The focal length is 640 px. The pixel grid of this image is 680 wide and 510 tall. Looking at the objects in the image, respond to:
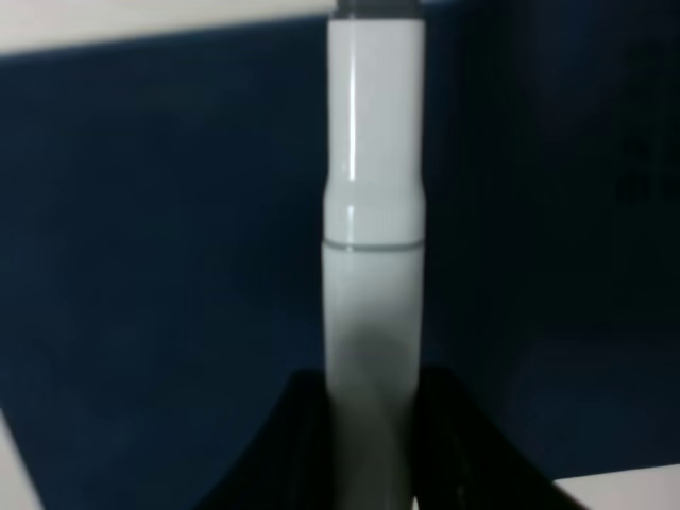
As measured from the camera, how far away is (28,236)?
0.176m

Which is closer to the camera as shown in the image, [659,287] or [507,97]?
[507,97]

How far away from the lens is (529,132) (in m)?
0.167

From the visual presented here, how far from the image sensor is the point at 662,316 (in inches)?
7.46

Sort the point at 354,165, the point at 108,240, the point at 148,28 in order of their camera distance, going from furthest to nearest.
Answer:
1. the point at 108,240
2. the point at 148,28
3. the point at 354,165

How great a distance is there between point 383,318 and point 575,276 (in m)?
0.100

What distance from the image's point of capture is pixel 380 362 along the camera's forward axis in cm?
10.6

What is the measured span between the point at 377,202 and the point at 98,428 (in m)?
0.145

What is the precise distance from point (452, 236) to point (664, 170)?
58 millimetres

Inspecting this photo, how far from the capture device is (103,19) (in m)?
0.156

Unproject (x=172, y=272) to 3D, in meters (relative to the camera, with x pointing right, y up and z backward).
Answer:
(-0.048, -0.004, -0.181)

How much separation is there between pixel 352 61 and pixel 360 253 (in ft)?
0.094

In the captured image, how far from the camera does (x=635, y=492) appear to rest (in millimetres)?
219

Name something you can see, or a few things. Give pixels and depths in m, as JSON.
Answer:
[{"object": "blue cover", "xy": [159, 265], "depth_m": 0.180}, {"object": "pen", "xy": [374, 201], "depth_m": 0.099}]

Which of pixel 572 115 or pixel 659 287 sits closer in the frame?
pixel 572 115

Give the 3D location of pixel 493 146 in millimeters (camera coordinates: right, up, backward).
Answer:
(38, 29, -168)

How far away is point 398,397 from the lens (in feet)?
0.346

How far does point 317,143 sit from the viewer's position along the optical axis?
167mm
